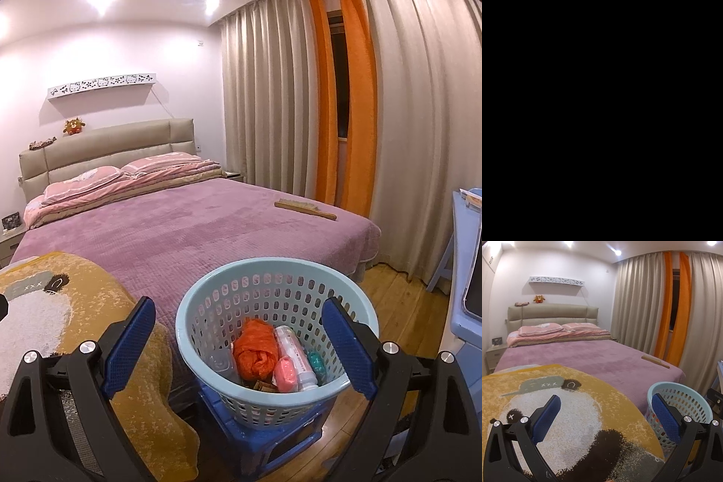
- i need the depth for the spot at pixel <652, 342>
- Approximately 73.8 inches
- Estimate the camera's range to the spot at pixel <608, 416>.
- Approximately 8.5 inches
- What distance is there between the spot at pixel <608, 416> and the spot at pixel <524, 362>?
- Approximately 35.0 inches
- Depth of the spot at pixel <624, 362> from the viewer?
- Approximately 41.4 inches
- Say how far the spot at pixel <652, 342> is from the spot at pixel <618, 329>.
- Approximately 38.8 inches
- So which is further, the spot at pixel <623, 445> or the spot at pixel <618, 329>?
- The spot at pixel <618, 329>
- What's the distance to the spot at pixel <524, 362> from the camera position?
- Approximately 31.4 inches
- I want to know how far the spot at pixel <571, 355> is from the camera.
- Approximately 42.9 inches
